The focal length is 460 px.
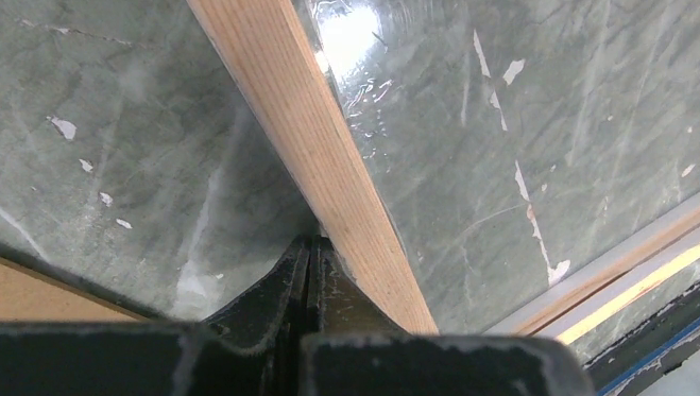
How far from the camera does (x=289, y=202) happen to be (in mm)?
140

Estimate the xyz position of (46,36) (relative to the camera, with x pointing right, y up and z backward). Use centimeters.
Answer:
(-6.3, 3.3, -9.1)

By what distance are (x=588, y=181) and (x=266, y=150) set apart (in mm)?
145

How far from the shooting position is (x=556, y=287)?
0.24m

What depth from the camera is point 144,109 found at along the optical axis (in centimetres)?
10.7

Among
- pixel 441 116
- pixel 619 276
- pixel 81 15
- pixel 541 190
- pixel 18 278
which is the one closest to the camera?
pixel 81 15

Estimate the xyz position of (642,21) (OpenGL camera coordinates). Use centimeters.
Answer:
(10.1, 6.1, -16.0)

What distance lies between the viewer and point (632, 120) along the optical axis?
189 mm

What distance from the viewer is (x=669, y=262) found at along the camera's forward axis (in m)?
0.26

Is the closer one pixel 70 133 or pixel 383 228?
pixel 70 133

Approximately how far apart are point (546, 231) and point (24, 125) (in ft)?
0.65

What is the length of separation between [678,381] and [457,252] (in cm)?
38.0

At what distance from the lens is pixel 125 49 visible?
3.86 inches

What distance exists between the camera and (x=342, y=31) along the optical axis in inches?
4.59

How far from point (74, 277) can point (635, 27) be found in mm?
196

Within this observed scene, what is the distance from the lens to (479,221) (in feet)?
0.60

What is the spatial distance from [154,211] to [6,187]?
34 millimetres

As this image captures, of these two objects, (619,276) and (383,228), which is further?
(619,276)

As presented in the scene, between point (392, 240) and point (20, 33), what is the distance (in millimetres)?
120

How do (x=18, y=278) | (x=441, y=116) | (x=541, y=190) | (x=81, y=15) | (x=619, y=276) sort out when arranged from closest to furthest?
(x=81, y=15) < (x=18, y=278) < (x=441, y=116) < (x=541, y=190) < (x=619, y=276)

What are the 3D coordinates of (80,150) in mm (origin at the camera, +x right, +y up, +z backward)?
(-64, 11, -106)

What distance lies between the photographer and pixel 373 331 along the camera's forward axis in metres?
0.08

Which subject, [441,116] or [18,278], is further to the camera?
[441,116]
